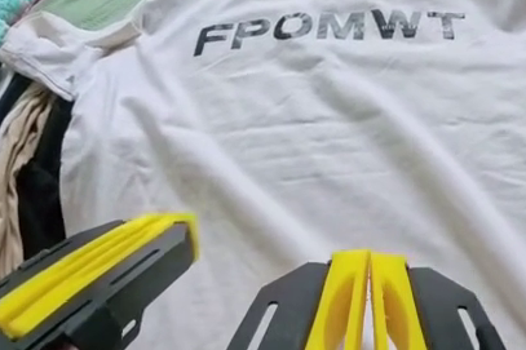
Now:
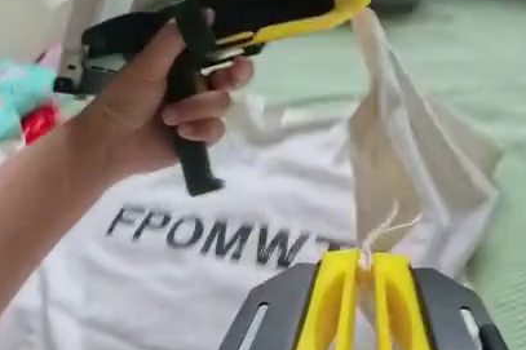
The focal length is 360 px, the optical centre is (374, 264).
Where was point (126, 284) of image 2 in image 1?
[248, 79]
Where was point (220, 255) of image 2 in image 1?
[345, 33]
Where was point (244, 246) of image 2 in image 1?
[366, 23]
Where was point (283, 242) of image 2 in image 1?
[403, 15]
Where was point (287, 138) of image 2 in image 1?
out of view
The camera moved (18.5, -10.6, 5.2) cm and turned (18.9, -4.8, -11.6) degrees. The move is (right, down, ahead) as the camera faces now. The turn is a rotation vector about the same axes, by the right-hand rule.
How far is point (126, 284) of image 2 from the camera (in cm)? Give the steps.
Same point in image 1: (248, 79)
Lens distortion: too large to triangulate
Depth by eye ≈ 31.5 cm
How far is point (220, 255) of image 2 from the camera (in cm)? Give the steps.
Same point in image 1: (345, 33)
Lens distortion: too large to triangulate
Depth by eye ≈ 33.0 cm
